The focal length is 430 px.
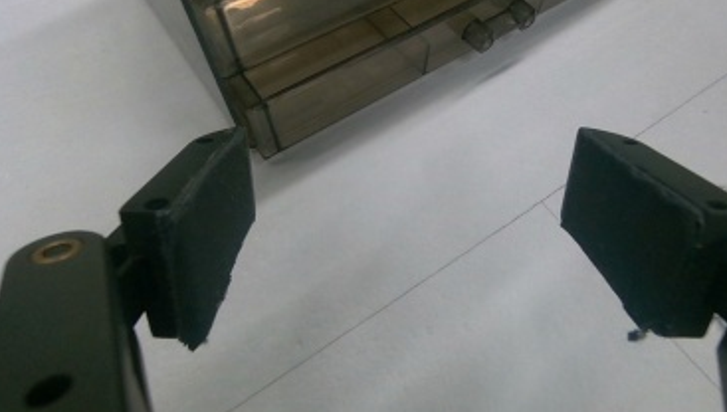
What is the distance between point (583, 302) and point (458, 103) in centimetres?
9.3

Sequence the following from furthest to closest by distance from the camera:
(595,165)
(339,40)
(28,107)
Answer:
(28,107) > (339,40) > (595,165)

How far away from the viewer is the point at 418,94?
0.614 ft

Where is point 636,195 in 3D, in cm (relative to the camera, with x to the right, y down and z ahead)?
(5.3, -0.2, 8.0)

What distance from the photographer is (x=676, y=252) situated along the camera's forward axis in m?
0.072

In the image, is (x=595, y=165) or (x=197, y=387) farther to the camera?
(x=197, y=387)

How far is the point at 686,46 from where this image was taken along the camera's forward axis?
20.0 cm

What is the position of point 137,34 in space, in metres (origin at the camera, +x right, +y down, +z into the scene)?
(-0.106, -0.081, 0.204)

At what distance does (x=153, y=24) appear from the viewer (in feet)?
0.678

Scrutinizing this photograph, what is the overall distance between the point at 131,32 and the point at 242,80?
0.099 m

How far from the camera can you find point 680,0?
214 millimetres

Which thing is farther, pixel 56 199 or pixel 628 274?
pixel 56 199

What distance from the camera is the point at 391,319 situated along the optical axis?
143 mm

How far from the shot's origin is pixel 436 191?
165mm

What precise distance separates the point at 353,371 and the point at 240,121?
9.4 centimetres

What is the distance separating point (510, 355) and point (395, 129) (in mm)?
96

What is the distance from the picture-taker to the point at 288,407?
0.131 m

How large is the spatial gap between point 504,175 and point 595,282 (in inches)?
2.00

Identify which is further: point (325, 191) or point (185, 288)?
point (325, 191)

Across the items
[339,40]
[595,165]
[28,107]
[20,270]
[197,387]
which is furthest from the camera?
[28,107]

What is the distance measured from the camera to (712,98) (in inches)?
7.26

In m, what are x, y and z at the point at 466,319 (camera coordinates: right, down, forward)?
(0.034, 0.038, 0.142)

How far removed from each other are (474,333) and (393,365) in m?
0.029
